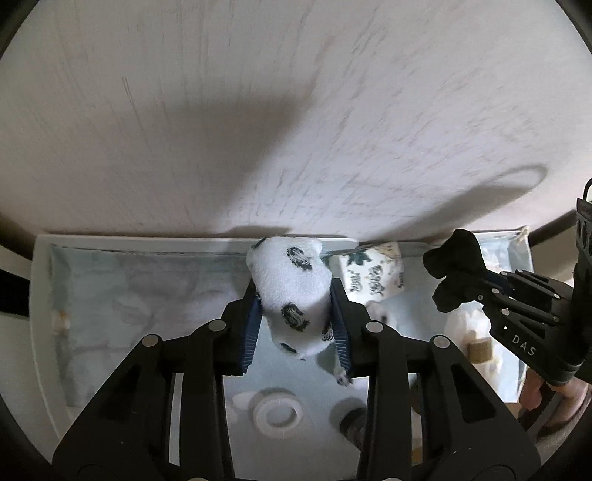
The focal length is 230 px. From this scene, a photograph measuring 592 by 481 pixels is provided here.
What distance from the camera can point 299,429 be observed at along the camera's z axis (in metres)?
0.130

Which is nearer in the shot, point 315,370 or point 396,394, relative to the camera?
point 396,394

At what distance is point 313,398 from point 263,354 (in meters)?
0.054

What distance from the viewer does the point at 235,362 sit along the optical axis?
65mm

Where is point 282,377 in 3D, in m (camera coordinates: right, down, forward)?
(-0.010, 0.097, 0.144)

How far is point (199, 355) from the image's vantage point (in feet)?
0.205

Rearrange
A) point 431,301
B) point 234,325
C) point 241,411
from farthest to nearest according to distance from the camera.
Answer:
point 431,301 → point 241,411 → point 234,325

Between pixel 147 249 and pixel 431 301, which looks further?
pixel 431 301

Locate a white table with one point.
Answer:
(41, 333)

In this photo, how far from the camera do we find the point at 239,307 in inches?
3.72

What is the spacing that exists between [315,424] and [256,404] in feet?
0.170

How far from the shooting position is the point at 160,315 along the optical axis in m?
0.131

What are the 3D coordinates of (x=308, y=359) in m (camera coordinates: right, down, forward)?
(0.010, 0.087, 0.155)

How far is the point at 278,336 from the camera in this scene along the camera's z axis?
0.358ft

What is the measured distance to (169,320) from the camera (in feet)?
0.433

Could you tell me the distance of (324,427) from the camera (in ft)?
0.446

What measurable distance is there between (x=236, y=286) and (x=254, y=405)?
8.9 centimetres
